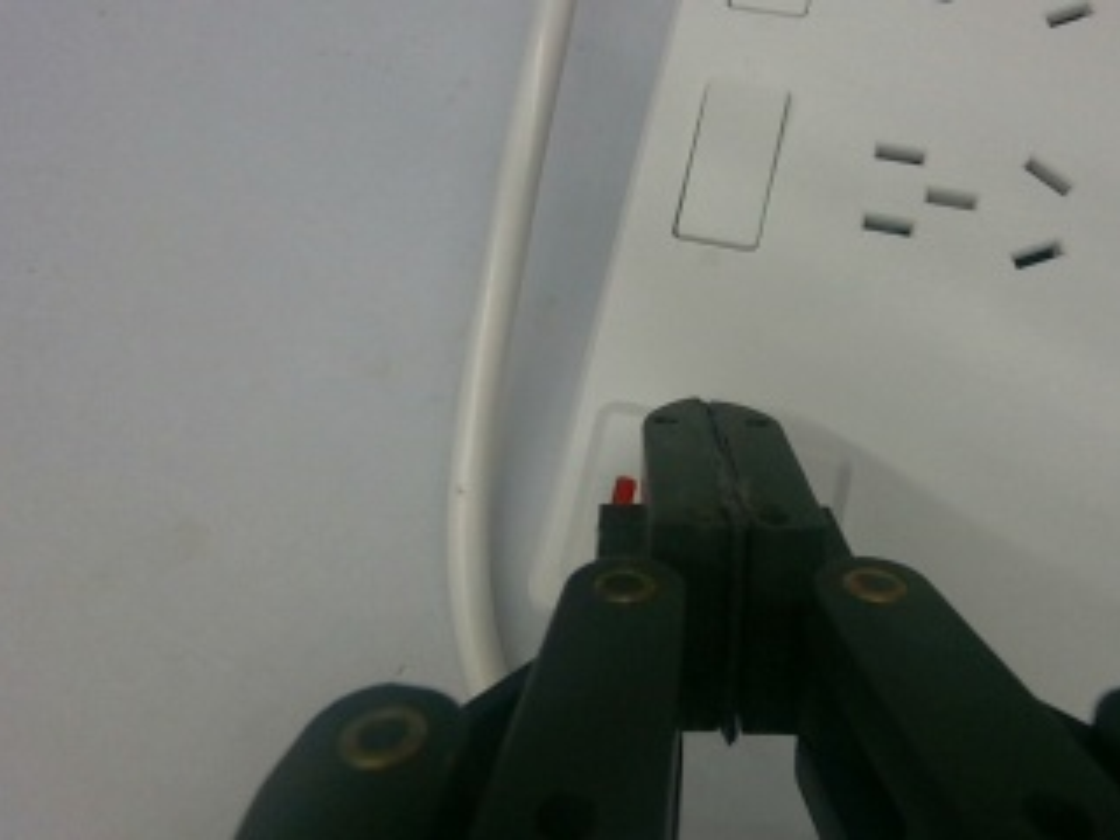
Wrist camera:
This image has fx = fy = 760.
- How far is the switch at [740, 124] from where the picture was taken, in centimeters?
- Estimated at 12.4 cm.
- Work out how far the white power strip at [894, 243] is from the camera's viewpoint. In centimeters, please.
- Around 11.8 cm.
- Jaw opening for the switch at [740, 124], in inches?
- About 0.5 in, judging by the image.
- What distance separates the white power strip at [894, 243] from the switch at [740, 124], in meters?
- ~0.032 m
